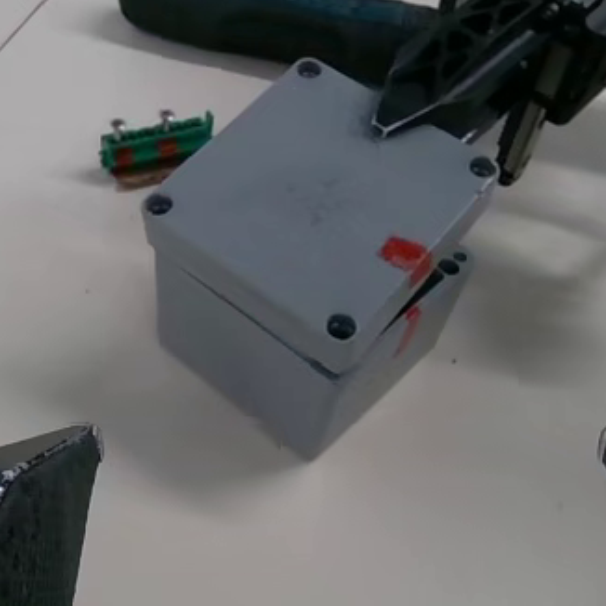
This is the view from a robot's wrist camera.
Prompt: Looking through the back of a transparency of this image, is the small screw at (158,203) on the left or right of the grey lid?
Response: right

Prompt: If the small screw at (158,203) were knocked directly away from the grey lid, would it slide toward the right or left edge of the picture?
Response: left

